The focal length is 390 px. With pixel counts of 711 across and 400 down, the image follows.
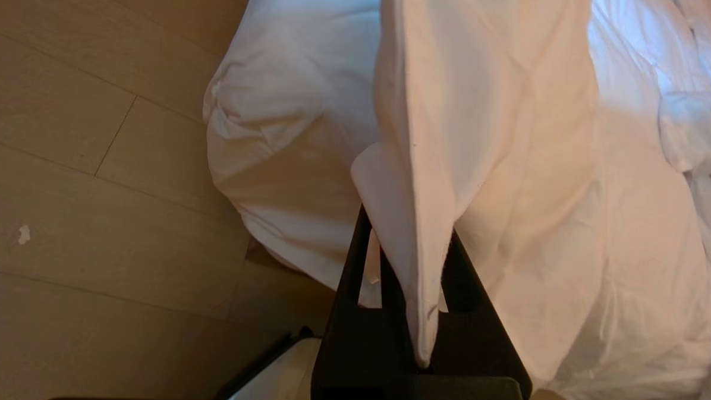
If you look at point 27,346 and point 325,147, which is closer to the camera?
point 325,147

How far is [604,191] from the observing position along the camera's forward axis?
0.498 metres

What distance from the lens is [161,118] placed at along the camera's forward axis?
0.811 m

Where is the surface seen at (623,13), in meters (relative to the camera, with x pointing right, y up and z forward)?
(0.575, 0.399, 0.820)

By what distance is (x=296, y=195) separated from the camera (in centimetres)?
45.5

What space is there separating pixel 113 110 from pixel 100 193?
174 millimetres

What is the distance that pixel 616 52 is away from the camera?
702mm

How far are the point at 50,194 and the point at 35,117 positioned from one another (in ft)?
0.471

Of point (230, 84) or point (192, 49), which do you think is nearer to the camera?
point (230, 84)

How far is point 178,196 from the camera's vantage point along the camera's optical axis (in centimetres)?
77.9

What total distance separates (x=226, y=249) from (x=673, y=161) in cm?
84.5

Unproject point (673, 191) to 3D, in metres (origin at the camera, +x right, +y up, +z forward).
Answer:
(0.537, 0.015, 0.635)

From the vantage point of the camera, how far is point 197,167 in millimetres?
817

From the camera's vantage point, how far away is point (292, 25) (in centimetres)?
35.3

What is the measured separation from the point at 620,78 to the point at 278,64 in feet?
2.063

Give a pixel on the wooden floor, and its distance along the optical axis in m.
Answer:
(72, 168), 0.694 m

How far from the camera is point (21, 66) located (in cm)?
70.3

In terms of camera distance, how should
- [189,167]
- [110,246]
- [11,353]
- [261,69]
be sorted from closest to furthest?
[261,69]
[11,353]
[110,246]
[189,167]
